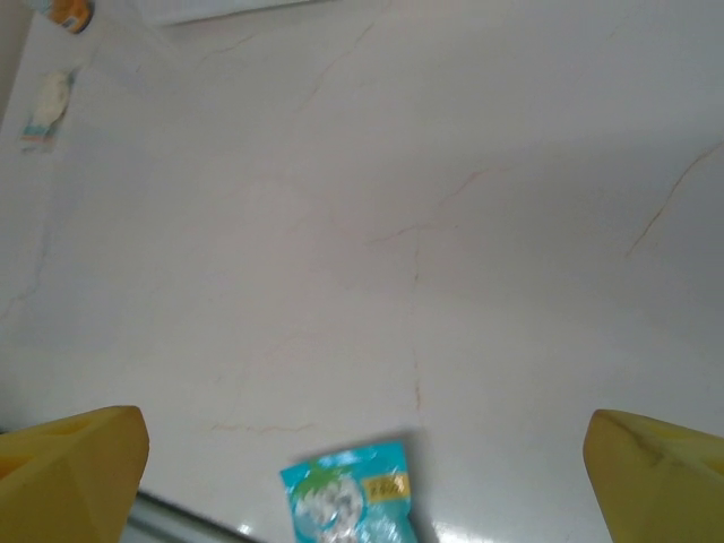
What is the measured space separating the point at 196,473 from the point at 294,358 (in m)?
0.126

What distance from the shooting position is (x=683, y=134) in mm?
241

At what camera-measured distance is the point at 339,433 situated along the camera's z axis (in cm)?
29.7

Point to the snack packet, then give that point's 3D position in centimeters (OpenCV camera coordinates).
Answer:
[345,498], at (-0.9, 13.8, 27.0)

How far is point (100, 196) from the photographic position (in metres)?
0.484

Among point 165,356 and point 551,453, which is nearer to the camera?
point 551,453

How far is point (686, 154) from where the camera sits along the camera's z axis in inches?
9.38

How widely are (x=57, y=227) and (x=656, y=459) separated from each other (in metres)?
0.599

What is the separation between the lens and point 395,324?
29.5cm

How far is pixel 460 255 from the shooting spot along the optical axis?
0.284 meters

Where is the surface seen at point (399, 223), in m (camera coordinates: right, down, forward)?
(0.028, -0.033, 0.309)

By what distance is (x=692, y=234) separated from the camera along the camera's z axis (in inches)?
9.03

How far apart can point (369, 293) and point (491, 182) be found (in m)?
0.109

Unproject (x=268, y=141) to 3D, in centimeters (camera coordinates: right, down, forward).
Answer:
(-7.9, -11.2, 38.3)

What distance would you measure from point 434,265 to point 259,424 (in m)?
0.174

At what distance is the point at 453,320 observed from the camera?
0.278 metres

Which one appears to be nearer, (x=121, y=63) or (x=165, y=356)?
(x=165, y=356)

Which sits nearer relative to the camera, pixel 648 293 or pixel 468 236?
pixel 648 293
